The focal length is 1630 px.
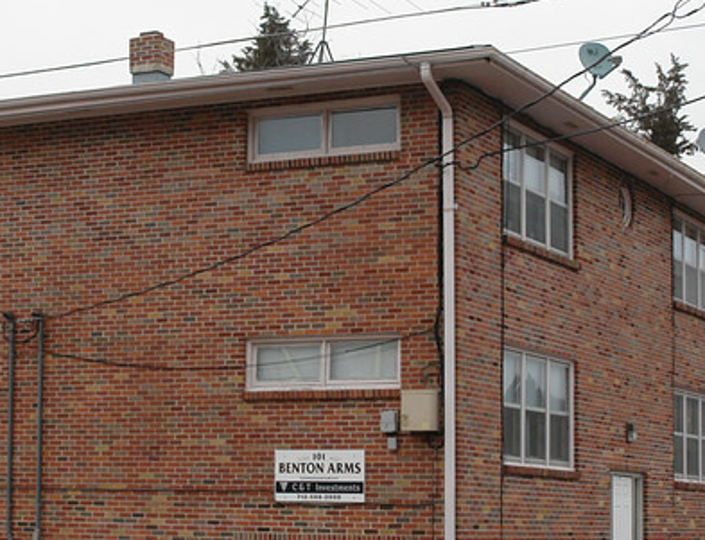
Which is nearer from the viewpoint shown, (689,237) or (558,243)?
(558,243)

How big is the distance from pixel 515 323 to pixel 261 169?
11.8 ft

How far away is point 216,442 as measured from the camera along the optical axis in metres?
19.1

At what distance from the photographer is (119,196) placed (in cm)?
2006

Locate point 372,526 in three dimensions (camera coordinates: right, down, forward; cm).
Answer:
(22, 288, 1827)

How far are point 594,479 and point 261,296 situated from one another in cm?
567

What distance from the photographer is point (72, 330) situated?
20.1 metres

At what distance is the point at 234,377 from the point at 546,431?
13.8 ft

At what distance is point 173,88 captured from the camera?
19.2 m

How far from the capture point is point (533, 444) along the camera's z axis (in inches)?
800

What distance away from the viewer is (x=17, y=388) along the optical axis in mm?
20289

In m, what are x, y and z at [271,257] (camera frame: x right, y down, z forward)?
(-0.95, -0.15, 19.21)

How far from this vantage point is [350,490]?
1842 centimetres

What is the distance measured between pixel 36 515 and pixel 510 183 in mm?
7070

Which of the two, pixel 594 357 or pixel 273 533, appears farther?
pixel 594 357

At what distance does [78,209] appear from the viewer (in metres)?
20.3

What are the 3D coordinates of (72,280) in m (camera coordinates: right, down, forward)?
(-3.46, 0.13, 20.15)

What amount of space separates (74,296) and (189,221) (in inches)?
71.2

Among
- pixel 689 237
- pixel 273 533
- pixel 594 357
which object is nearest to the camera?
pixel 273 533

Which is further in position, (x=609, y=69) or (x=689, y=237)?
(x=689, y=237)

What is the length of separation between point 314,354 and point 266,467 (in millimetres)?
1428

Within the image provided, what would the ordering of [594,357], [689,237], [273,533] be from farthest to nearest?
1. [689,237]
2. [594,357]
3. [273,533]

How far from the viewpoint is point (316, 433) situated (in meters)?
18.7
